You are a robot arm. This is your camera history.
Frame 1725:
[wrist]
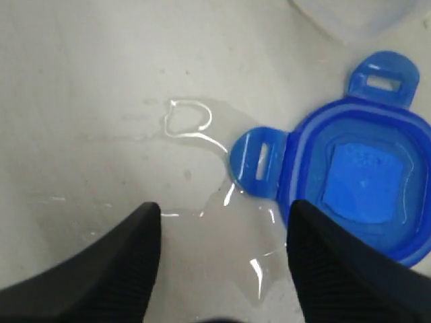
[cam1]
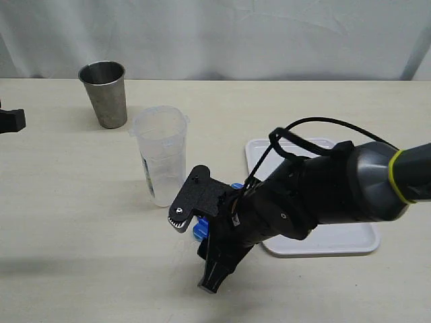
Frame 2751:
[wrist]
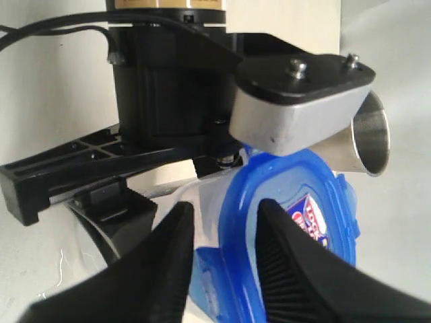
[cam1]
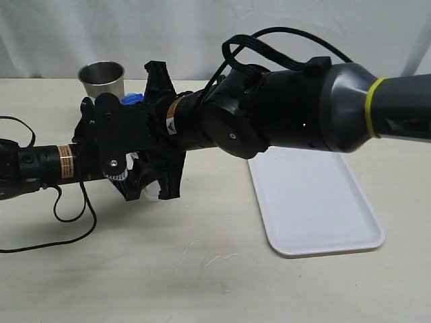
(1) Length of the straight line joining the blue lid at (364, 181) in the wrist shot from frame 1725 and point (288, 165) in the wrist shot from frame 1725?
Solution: 1.5 inches
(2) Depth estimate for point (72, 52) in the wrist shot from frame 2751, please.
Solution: 9.6 inches
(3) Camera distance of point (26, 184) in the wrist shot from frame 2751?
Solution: 4.4 inches
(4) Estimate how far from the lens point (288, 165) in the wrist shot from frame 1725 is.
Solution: 6.1 inches
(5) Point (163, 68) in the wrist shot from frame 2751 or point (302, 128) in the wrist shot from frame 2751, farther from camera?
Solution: Point (163, 68) in the wrist shot from frame 2751
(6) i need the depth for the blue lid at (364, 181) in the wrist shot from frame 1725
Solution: 6.3 inches
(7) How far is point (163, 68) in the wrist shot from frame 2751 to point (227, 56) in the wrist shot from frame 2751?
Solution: 1.0 inches
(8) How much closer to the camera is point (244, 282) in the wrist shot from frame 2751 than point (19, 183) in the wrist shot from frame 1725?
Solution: 1.0 inches
